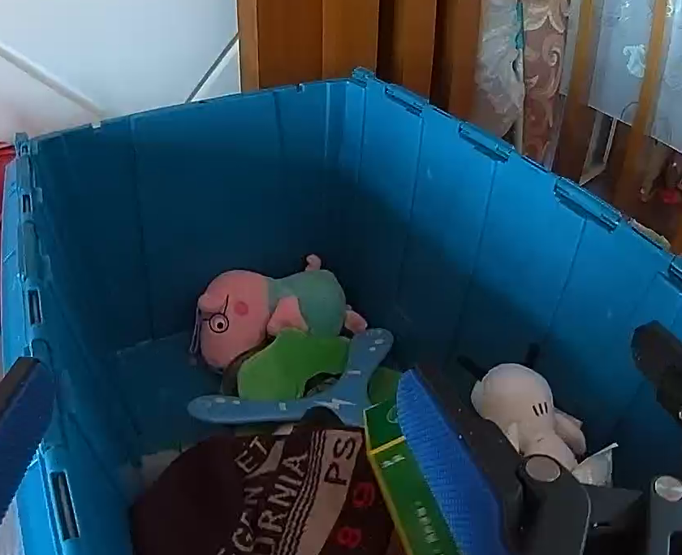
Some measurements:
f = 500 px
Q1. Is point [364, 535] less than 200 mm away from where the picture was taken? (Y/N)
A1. N

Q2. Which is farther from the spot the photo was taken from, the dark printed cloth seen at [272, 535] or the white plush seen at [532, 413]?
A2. white plush

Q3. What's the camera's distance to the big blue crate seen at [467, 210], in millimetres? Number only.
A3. 458

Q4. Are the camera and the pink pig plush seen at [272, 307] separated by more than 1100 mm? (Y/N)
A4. N

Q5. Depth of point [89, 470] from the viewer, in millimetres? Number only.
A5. 187

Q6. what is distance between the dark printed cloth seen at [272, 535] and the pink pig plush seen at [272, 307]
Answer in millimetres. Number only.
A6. 332

